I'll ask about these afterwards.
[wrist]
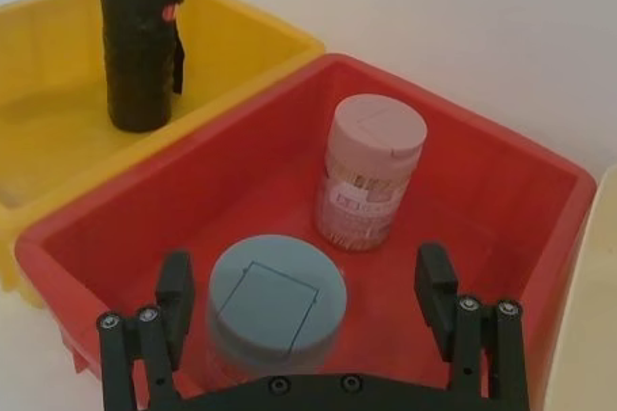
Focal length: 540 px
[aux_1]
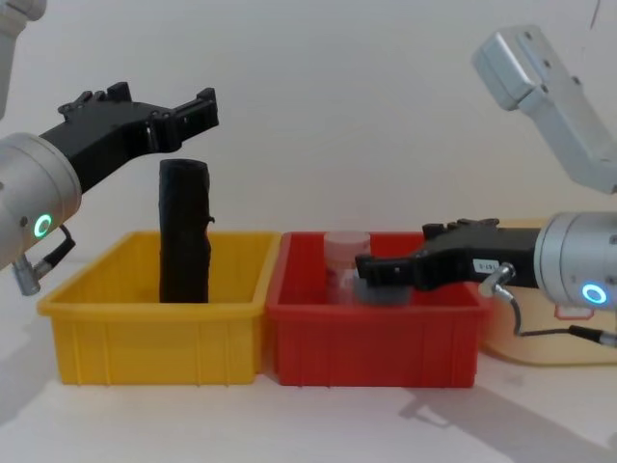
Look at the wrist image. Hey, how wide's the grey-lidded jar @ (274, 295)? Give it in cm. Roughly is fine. ~5 centimeters.
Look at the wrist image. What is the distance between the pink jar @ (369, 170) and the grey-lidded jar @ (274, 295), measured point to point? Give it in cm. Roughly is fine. ~11 centimeters.
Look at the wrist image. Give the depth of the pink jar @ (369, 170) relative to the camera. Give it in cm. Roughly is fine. ~27 centimeters.
